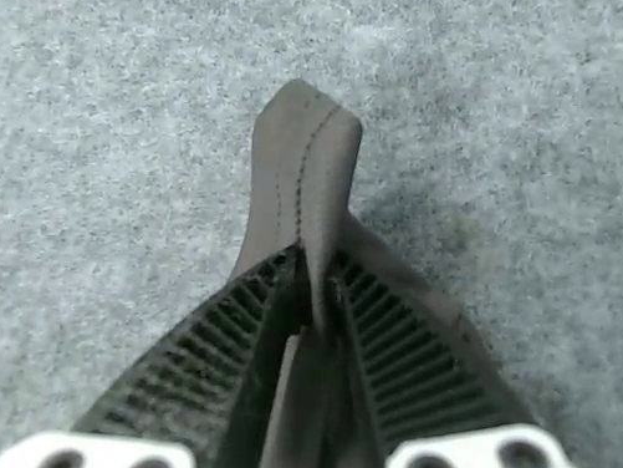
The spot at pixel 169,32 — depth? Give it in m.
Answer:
approximately 0.172 m
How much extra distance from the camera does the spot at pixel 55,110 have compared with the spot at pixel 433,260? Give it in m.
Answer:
approximately 0.028 m
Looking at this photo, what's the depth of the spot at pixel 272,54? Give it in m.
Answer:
approximately 0.165 m
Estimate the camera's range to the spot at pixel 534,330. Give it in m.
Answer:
approximately 0.142 m
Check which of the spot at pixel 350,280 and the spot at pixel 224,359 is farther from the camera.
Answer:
the spot at pixel 350,280
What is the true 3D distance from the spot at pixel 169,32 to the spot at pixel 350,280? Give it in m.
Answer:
approximately 0.100 m
